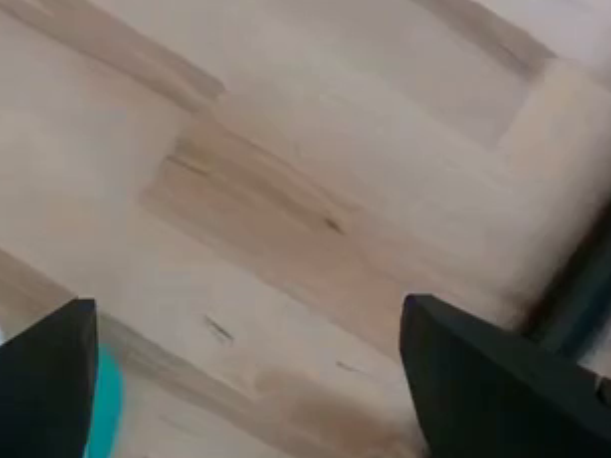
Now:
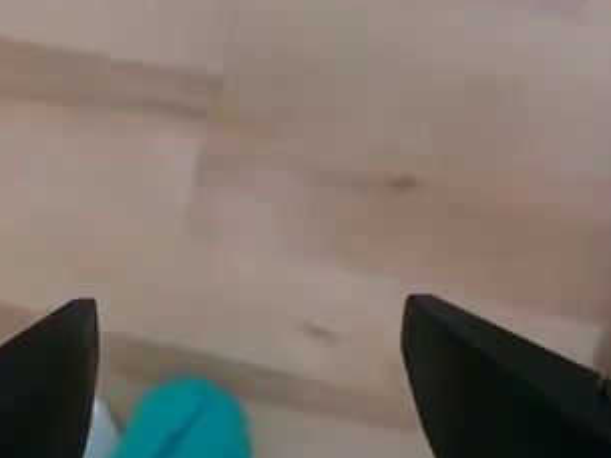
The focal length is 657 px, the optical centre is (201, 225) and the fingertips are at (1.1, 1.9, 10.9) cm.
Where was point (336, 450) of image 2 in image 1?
[191, 439]
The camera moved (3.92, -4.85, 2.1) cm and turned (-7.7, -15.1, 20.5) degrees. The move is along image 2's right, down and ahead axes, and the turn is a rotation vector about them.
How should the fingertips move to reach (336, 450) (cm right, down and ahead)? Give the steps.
Match in image 1: (191, 439)
Lens distortion: small
With the camera's turn undone = (191, 439) rotated by (7.7, 15.1, -20.5) degrees = (424, 312)
Parallax in y = 312 - 450 = -138 px
Pixels from centre = 312 - 225 = 87 px
Depth = (focal length × move down - pixels from centre × move ahead) / parallax = (657 × (-4.85) - 87 × 2.1) / (-138) = (-3186.45 - 182.7) / (-138) = -3369.15 / (-138) = 24.4 cm
Right of the camera = (x - centre x) × depth / focal length = (336 - 201) × 24.4 / 657 = 5.0 cm
Down from the camera = (y - centre y) × depth / focal length = (450 - 225) × 24.4 / 657 = 8.4 cm
Offset = (right, down, depth) - fingertips = (5.0, 8.4, 24.4) - (1.1, 1.9, 10.9) = (3.9, 6.5, 13.5) cm
Between the fingers? no
